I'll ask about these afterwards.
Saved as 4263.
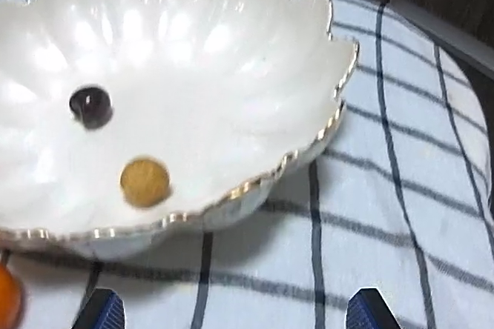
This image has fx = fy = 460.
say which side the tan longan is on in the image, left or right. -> left
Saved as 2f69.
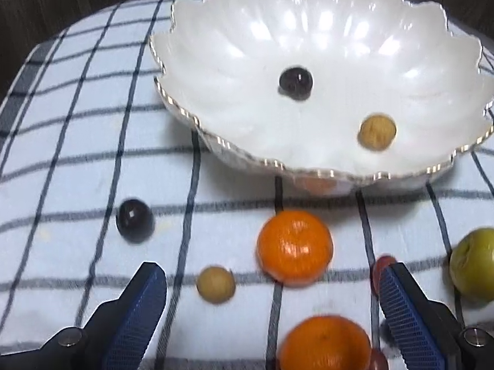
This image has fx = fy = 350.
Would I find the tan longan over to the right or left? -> right
